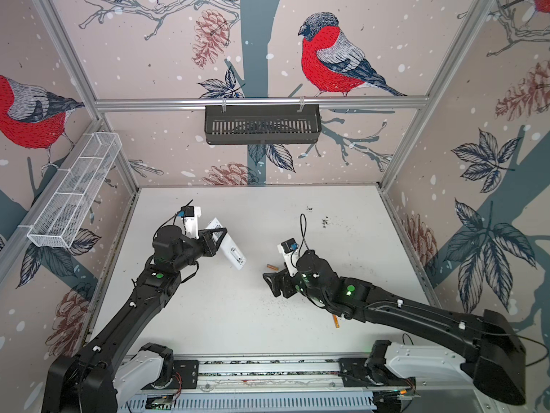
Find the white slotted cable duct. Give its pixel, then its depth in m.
(368, 403), 0.704 m
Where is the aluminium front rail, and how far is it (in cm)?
(237, 375), 76.2 cm
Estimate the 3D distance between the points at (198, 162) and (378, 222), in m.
0.83
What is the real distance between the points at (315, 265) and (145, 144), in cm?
90.3
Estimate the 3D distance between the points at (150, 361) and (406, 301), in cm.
56.9
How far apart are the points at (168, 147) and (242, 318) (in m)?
0.76
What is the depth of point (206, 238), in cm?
68.8
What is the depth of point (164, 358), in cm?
65.3
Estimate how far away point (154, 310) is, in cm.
55.4
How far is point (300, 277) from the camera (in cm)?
67.0
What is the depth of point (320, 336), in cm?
82.2
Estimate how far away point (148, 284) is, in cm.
57.9
